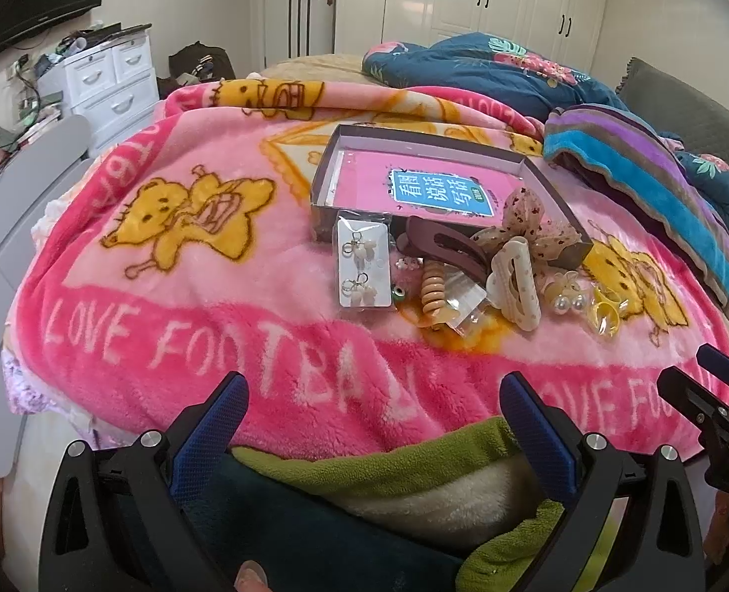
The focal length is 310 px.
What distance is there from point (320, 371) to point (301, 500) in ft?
0.283

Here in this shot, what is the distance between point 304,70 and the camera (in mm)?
920

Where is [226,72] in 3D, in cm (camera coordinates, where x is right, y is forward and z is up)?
(-97.2, 155.3, 154.2)

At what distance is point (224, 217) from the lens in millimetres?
294

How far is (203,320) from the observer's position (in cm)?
21.4

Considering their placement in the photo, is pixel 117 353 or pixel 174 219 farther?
pixel 174 219

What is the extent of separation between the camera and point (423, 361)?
0.212m

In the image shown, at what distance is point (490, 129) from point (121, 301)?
65.2cm

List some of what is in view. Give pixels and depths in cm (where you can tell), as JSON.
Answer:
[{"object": "open shallow box", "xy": [323, 194]}, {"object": "brown hair clip", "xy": [444, 245], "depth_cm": 23.7}, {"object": "earring card", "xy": [364, 263], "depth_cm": 22.1}, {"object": "coiled hair tie", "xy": [432, 291]}, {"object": "dotted bow", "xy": [526, 224], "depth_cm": 22.3}, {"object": "bag", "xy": [607, 311], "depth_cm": 23.8}]

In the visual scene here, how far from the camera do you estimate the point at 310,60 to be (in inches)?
42.68

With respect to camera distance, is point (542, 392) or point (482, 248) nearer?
point (542, 392)

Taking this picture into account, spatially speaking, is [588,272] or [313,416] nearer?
[313,416]

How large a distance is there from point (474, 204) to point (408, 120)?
292mm

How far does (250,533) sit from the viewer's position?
129mm

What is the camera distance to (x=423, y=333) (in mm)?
225

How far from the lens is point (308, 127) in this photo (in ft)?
1.548

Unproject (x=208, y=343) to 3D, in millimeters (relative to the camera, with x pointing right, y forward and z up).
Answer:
(-115, 203, -35)

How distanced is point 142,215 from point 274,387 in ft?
0.919
